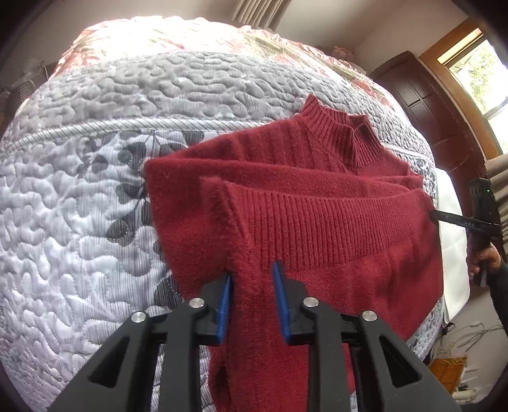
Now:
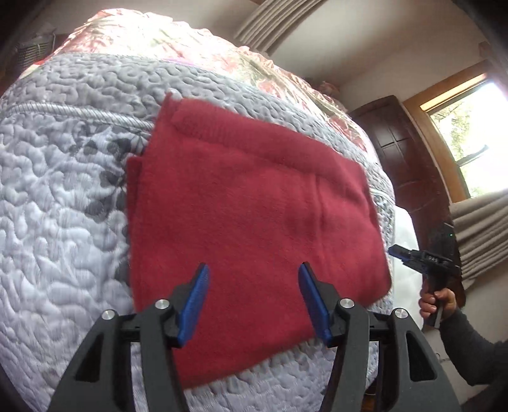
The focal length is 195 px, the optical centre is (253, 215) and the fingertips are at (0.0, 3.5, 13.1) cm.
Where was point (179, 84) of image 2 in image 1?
[186, 71]
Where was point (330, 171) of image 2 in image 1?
[372, 142]
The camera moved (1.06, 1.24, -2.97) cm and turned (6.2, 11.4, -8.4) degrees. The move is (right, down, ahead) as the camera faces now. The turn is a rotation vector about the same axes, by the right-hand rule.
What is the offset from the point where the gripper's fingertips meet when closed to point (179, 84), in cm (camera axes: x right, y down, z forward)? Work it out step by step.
Match in image 1: (186, 71)
Lens distortion: too large to triangulate
Depth: about 21.6 cm
Right of the camera: about -10.5 cm
Down from the camera: about -18.6 cm
Offset = (right, down, depth) - fingertips = (-10.5, -18.6, 21.6) - (0.0, 3.5, 13.1) = (-10.5, -22.1, 8.5) cm
Between the fingers? no
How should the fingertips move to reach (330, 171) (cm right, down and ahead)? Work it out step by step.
Match in image 1: (372, 142)
Lens distortion: too large to triangulate
Depth: about 32.7 cm
Right of the camera: about 13.9 cm
Down from the camera: about -7.8 cm
Offset = (right, down, depth) - fingertips = (13.9, -7.8, 32.7) - (0.0, 3.5, 13.1) = (13.9, -11.3, 19.6) cm
Between the fingers? no
